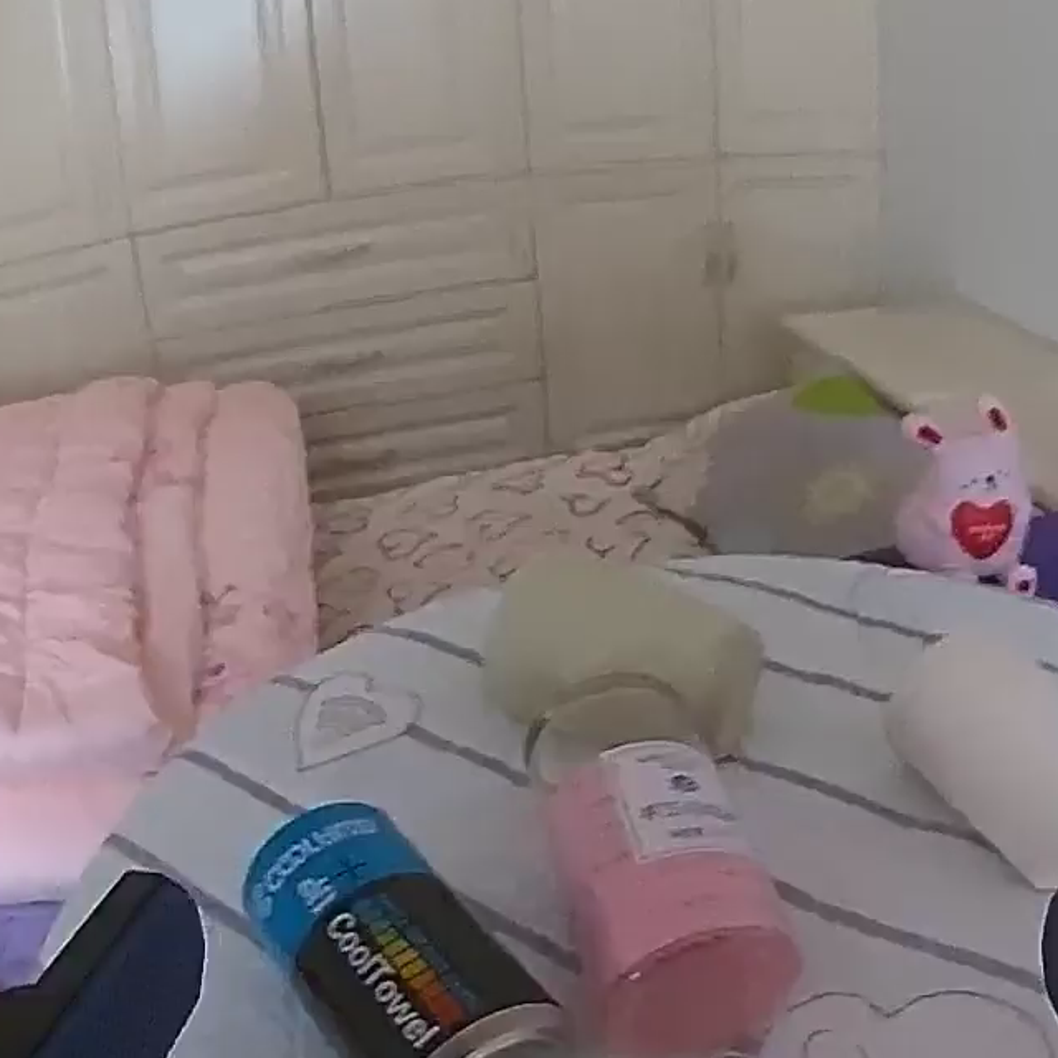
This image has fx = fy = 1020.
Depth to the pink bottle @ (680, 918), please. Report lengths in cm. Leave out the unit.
28.4
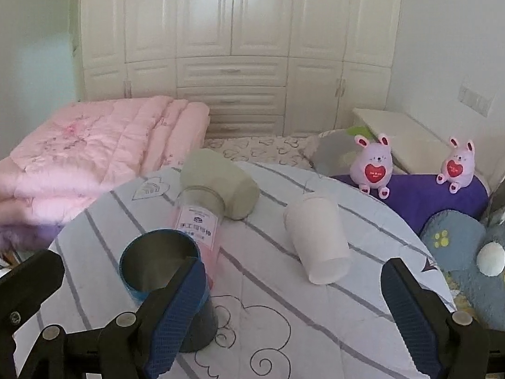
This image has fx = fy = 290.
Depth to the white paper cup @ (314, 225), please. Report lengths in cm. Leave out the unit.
31.7
